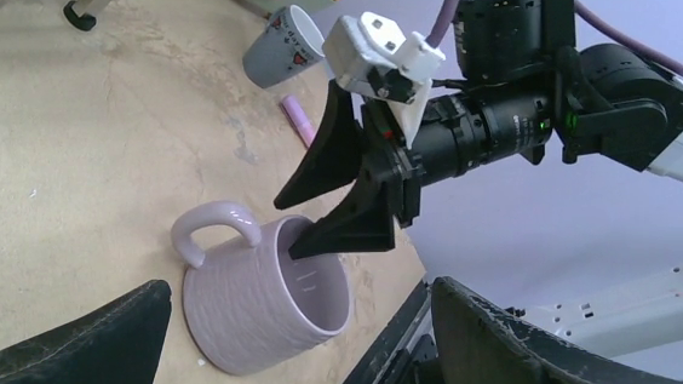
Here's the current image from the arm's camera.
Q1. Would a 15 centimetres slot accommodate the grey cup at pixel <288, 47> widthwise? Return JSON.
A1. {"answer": true}

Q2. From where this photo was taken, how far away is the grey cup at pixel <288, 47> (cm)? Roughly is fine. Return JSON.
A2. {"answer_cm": 53}

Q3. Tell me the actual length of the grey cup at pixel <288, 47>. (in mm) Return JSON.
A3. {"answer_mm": 99}

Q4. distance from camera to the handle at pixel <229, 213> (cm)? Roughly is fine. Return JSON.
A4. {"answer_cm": 30}

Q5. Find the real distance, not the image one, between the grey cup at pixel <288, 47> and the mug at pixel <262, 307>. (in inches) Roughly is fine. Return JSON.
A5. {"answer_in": 13}

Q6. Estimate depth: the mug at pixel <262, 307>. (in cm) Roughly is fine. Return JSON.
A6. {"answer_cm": 30}

